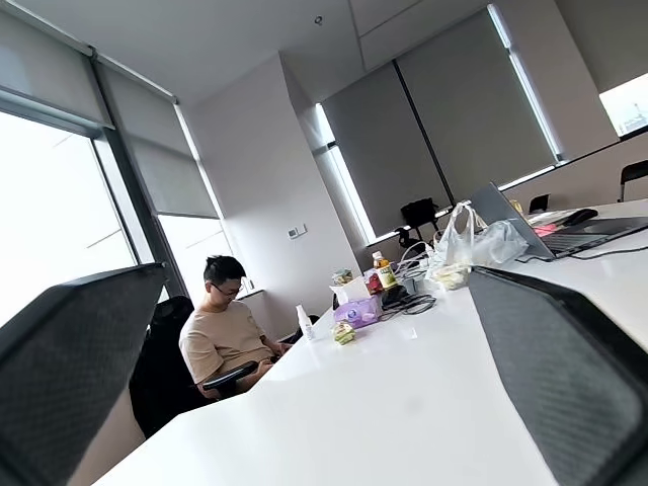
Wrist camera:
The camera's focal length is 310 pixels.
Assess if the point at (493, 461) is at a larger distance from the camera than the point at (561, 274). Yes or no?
no
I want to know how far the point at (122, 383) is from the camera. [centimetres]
7.0 cm
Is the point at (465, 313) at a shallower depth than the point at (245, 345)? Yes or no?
yes
